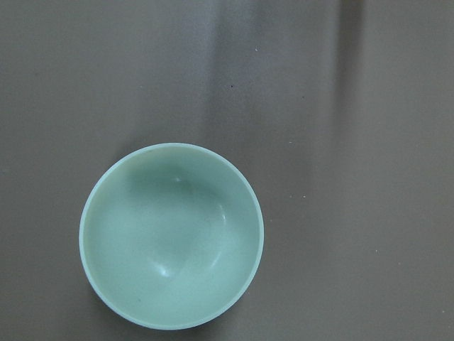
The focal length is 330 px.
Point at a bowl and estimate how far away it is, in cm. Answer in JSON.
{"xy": [171, 234], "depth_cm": 29.1}
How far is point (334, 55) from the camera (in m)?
0.326
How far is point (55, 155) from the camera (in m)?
0.299
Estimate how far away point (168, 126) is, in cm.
30.8
